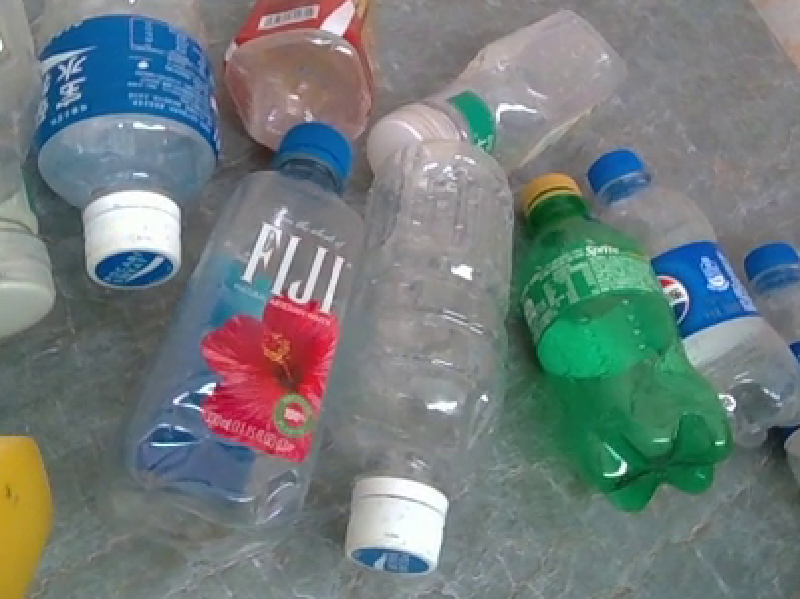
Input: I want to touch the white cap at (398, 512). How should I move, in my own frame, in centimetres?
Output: Left: 0.7 centimetres, down: 12.2 centimetres, forward: 10.2 centimetres
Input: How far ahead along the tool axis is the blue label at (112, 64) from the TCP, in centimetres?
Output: 18.4 centimetres
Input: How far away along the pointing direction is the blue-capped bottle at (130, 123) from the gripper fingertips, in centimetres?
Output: 16.9 centimetres
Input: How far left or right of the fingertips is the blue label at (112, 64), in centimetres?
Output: Left: 10.6 centimetres
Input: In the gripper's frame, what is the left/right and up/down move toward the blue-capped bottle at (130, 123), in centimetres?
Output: Left: 9.7 centimetres, down: 2.1 centimetres
